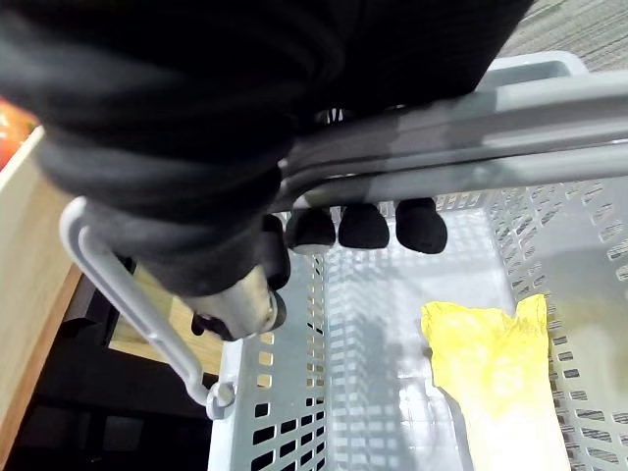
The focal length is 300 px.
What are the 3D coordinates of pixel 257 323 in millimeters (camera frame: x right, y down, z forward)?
(-15, 24, 92)

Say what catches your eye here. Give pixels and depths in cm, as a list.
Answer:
- handle (442, 147): 7.9 cm

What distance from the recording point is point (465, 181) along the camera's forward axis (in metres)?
0.085

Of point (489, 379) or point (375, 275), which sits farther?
point (375, 275)

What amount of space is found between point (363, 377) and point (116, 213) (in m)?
0.299

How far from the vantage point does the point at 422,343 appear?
301 mm

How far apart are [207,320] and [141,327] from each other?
0.033 m

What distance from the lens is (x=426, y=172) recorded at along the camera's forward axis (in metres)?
0.086

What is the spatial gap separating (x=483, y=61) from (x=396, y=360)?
29.0 cm

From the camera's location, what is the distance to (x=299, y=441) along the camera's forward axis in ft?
0.743

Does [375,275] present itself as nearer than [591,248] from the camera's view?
No

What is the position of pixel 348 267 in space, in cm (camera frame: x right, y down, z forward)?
(4.9, 2.5, 34.3)

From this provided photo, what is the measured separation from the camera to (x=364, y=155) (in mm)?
82

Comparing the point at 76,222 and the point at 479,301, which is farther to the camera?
the point at 479,301

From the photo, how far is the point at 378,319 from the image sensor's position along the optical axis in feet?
1.042

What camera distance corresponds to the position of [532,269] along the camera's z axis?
26.1 centimetres

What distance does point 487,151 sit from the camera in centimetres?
7.9

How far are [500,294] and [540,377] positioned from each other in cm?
9.6
